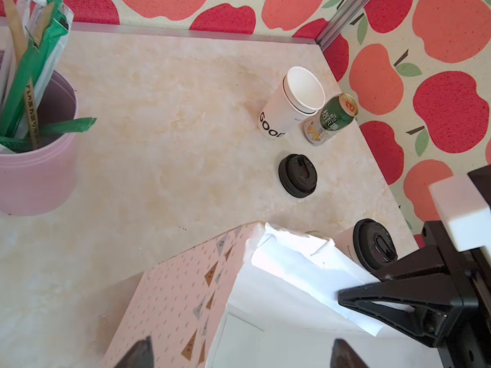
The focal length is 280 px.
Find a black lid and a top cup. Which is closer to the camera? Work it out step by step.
Black lid: at (296, 170), depth: about 57.9 cm
Top cup: at (302, 86), depth: about 52.4 cm
Depths: 52.4 < 57.9
Closer to the camera: top cup
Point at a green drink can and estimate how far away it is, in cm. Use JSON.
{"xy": [338, 112], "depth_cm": 58.6}
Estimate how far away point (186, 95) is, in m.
0.54
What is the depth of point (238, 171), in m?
0.54
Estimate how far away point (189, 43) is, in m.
0.59
